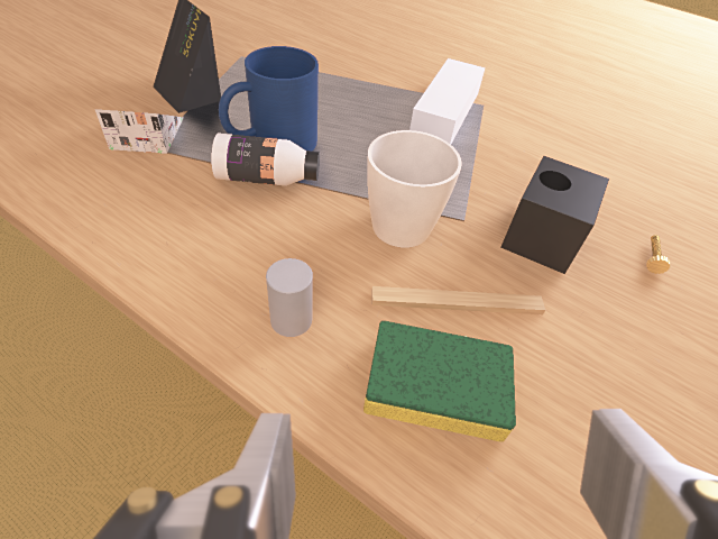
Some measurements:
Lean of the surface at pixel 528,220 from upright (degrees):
0
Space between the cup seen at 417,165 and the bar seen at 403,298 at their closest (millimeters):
53
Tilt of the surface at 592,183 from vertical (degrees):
90
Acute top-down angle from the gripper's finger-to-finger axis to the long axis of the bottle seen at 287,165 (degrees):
4
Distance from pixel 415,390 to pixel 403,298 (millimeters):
101
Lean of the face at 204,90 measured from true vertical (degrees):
0
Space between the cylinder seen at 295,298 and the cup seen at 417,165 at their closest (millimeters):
98
